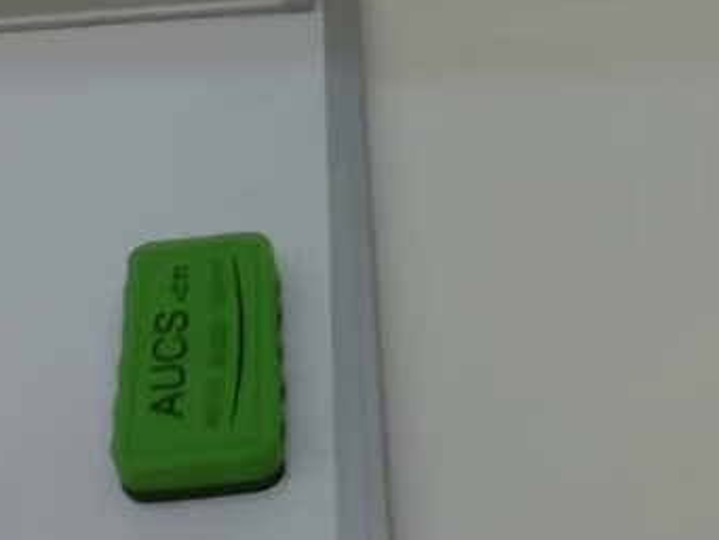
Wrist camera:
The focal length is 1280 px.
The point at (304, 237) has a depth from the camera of 52.9 cm.
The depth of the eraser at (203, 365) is 45.6 cm.
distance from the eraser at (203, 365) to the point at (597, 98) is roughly 23.5 cm
